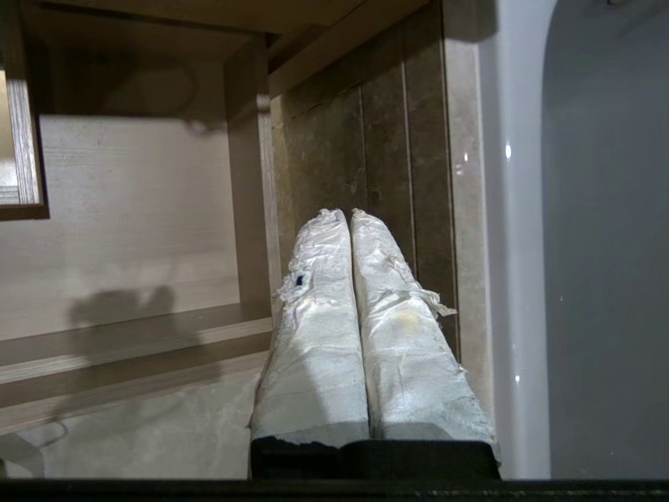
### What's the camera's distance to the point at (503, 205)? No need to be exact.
49 cm

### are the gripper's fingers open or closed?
they're pretty much closed, with just a thin gap between them.

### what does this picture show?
a gripper with two white, wrapped fingers is next to some light wooden furniture and what looks like a white bathtub.

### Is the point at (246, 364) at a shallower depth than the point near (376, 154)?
yes

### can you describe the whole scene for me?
pale wooden panels that look like part of a cabinet are on the left, and a smooth white basin that looks like a bathtub runs down the right side. between them are brownish tiles, with a gripper's two wrinkled white fingers pointing in from the bottom. the lighting is dim and there are shadows on the wood.

